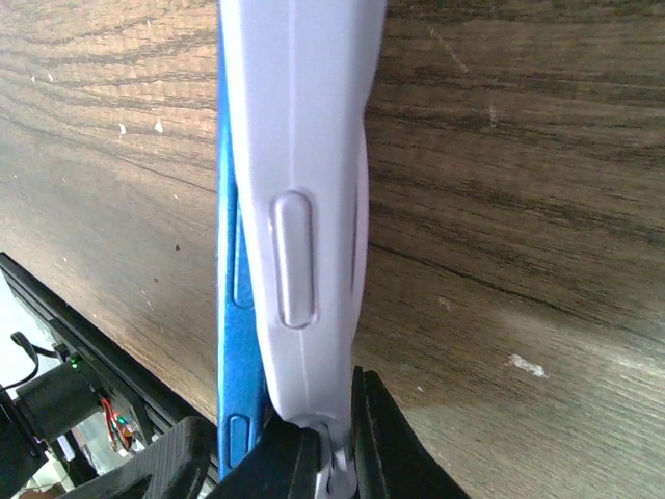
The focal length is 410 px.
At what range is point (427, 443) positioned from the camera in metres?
0.141

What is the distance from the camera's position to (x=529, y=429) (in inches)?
4.37

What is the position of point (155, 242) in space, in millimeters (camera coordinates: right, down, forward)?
(-93, -4, 215)

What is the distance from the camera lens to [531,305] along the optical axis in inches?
3.78

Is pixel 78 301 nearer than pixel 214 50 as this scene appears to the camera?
No

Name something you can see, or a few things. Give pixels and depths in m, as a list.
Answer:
- whitish phone case (301, 156): 0.043 m

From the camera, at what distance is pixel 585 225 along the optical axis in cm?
8.2

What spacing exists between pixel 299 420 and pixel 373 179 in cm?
6.6

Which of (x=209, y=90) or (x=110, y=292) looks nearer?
(x=209, y=90)

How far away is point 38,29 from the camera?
0.200m

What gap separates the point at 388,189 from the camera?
0.109 m

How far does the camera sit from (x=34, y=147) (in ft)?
0.906

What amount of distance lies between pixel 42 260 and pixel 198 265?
0.304 metres

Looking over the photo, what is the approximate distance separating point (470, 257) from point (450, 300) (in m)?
0.015

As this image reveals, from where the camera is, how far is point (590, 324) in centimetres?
8.9

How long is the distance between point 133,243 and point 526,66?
22.2 cm

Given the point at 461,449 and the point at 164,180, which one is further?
the point at 164,180

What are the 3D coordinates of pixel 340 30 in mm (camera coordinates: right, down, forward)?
(1, -21, 38)
